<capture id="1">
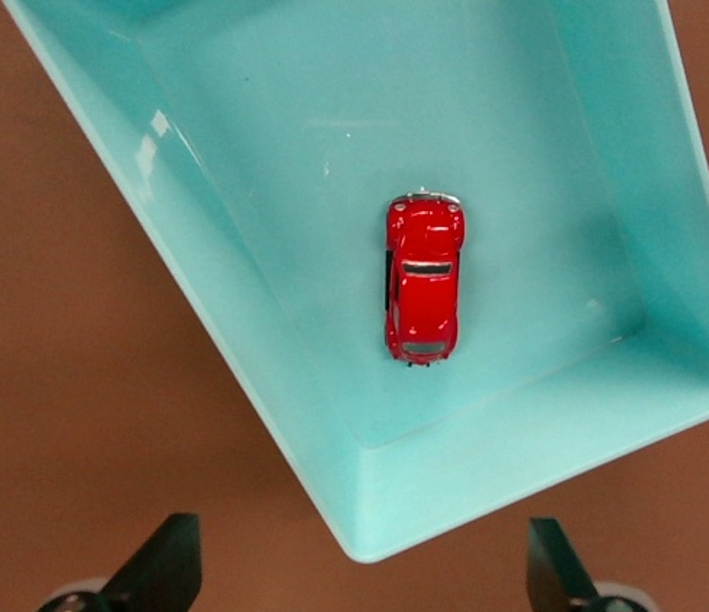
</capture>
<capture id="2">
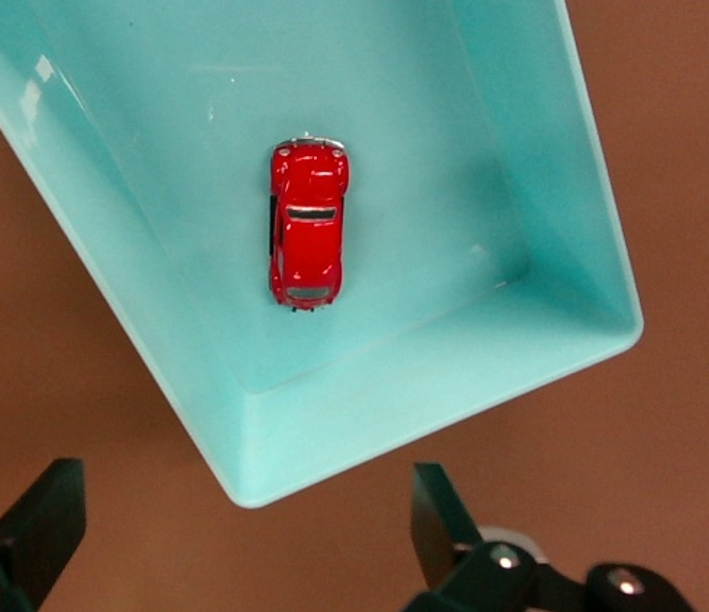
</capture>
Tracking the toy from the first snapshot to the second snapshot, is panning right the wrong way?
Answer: yes
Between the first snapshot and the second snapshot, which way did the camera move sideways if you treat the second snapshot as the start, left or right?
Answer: left
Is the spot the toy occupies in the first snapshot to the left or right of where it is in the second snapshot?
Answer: right
